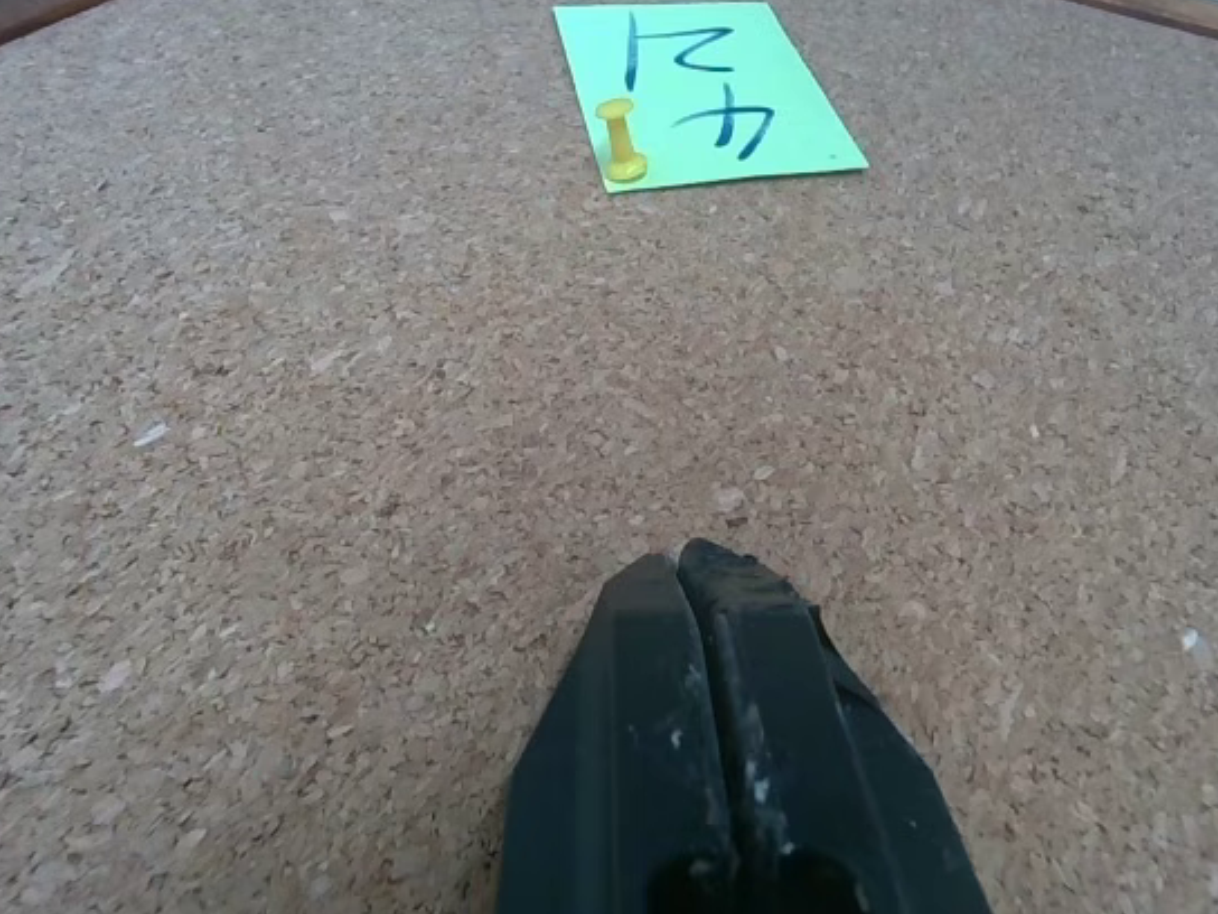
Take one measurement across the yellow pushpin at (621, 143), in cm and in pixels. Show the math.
Physical span ≈ 1.4 cm
Edge pixels: (615, 100), (628, 182)
Span in the image = √((628 - 615)² + (182 - 100)²) = 83 px
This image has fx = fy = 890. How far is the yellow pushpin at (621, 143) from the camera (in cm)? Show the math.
Depth = focal length · physical span / span in the image = 890 · 1.4 / 83 = 15.0 cm
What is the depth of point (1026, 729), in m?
0.097
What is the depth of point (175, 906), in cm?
8.2
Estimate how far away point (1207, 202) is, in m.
0.166
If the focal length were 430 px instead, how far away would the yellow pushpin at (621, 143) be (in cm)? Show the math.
Depth = focal length · physical span / span in the image = 430 · 1.4 / 83 = 7.3 cm
